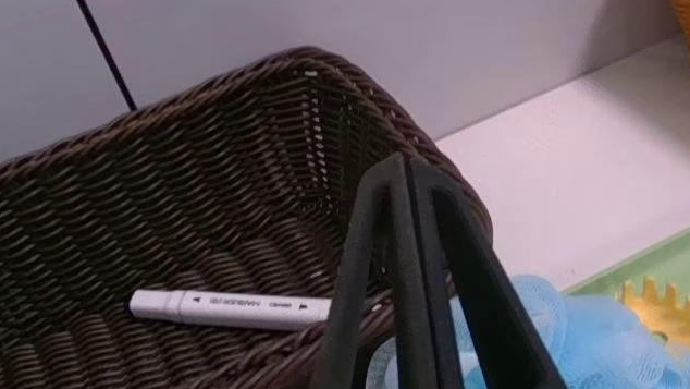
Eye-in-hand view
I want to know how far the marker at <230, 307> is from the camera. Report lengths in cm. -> 37.6 cm
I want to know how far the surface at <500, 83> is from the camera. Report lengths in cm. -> 47.8 cm
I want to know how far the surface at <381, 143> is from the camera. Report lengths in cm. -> 34.7 cm
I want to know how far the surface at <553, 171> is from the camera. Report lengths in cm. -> 43.6 cm
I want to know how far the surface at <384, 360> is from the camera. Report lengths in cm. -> 26.6 cm
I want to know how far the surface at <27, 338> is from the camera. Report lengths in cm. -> 40.8 cm
